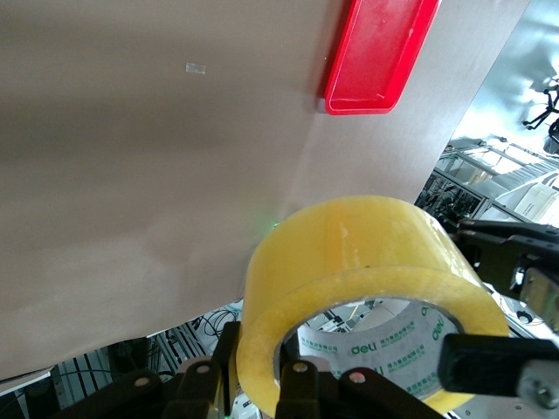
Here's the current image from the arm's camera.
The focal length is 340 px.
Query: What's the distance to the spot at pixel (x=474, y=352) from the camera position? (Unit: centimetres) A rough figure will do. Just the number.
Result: 13
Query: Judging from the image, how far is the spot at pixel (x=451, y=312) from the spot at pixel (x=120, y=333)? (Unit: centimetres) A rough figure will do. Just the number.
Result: 79
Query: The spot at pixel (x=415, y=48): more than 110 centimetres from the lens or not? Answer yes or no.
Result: No
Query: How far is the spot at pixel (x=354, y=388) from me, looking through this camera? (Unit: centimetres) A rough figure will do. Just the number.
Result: 10
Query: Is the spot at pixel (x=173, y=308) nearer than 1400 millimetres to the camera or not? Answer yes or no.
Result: Yes
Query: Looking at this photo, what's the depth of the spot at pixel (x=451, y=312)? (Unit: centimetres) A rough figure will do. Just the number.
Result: 12
